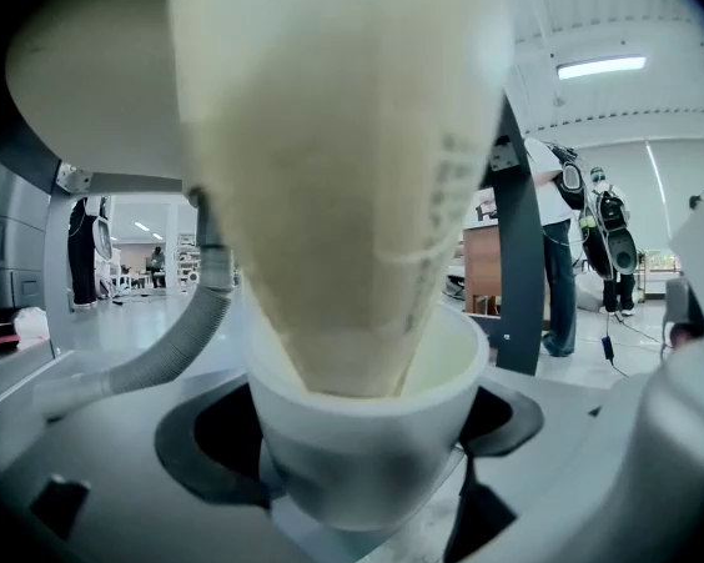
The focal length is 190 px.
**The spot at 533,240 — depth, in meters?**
Approx. 0.204 m

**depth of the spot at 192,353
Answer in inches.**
Approx. 5.1 in

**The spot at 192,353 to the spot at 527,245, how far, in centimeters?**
Approx. 42.1 cm

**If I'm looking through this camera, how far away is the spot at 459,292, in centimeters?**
Approx. 140.7 cm

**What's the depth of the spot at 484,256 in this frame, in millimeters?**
Approx. 834 mm

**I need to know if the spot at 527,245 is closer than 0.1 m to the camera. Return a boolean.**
False

